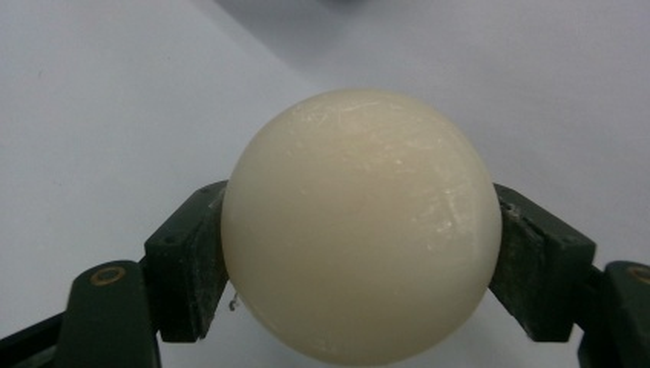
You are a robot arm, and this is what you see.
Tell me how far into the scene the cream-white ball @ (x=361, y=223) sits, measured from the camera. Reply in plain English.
7.2 cm.
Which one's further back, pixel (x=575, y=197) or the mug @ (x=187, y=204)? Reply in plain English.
I can't answer that: there isn't a mug in the photo.
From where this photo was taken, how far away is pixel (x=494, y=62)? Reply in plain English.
14.5 cm or so.
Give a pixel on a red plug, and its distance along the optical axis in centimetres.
The camera can't see the red plug from here.
